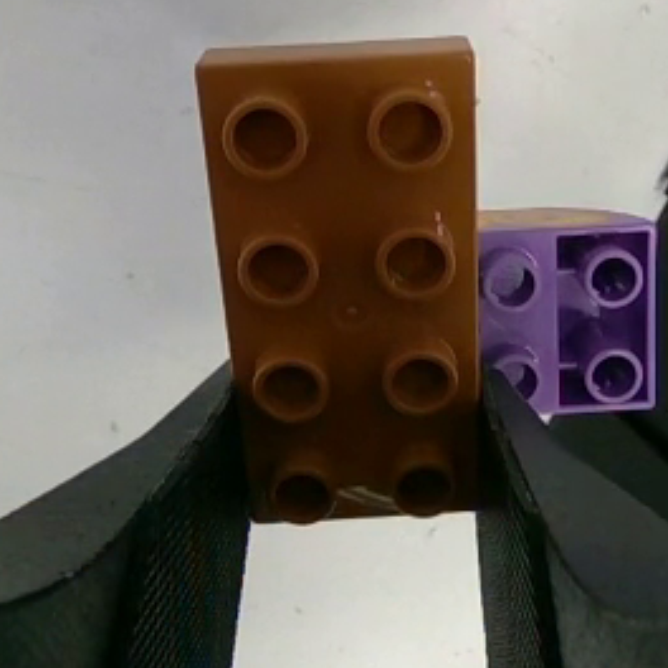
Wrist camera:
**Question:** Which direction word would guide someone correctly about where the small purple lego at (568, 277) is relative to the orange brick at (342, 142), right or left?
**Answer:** Right

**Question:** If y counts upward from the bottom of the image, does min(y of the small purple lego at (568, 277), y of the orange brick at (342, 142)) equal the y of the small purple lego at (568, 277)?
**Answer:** Yes

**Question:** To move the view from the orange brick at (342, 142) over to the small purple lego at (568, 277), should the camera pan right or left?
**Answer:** Right

